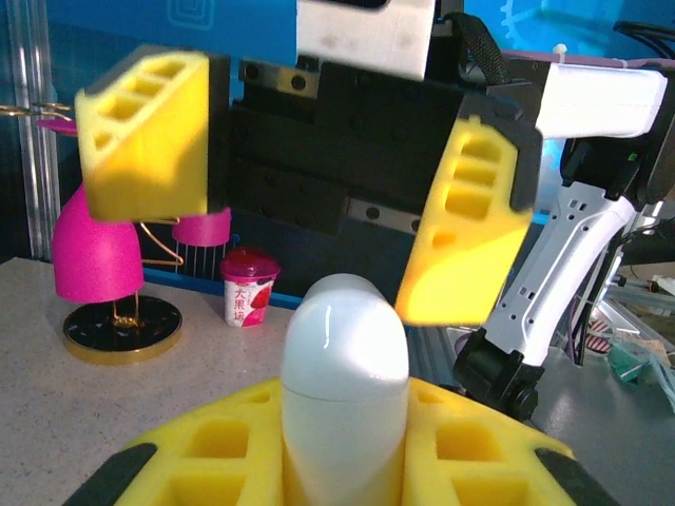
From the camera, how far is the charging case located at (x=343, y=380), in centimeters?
6.0 cm
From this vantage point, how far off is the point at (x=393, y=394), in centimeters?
6.2 cm
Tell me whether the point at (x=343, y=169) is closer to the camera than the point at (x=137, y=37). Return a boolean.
true
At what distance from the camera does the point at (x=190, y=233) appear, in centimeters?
57.9 cm
